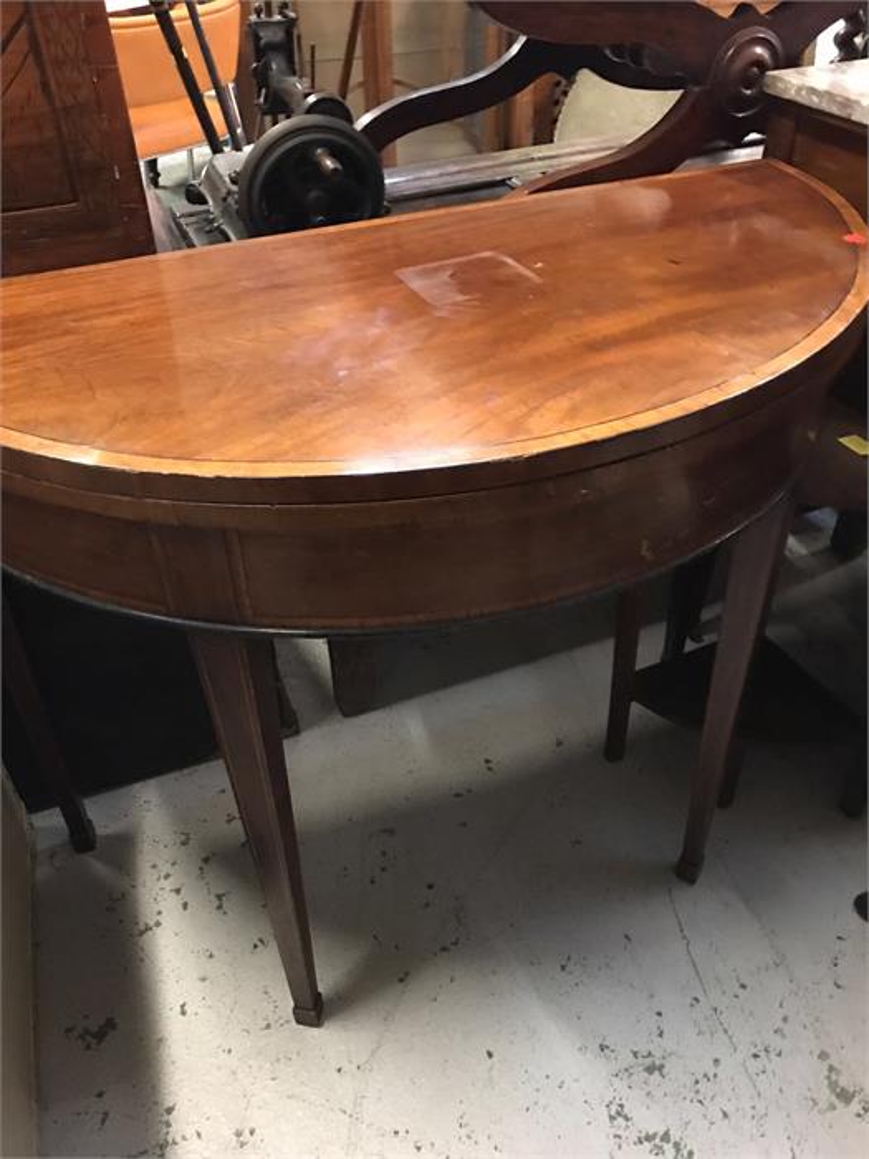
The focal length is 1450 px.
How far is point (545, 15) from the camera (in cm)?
190.8
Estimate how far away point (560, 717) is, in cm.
243.7
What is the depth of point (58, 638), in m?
2.10
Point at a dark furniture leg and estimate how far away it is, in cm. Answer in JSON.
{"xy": [262, 793], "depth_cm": 168.7}
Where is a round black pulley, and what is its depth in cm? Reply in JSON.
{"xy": [310, 177], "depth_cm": 194.9}
